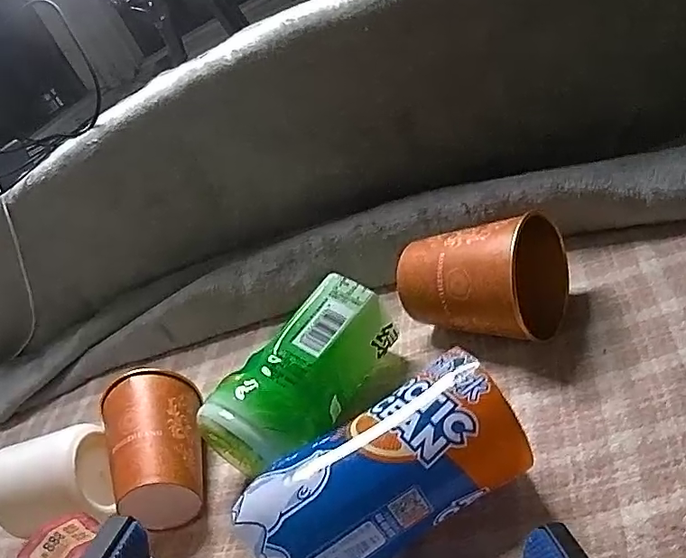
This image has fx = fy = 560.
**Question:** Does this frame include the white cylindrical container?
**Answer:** Yep.

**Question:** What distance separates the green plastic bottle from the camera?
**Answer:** 11 inches.

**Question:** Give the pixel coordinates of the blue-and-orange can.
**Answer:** (384,496)

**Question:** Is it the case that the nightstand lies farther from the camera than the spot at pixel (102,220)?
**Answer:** I can't answer that: there isn't a nightstand in the photo.

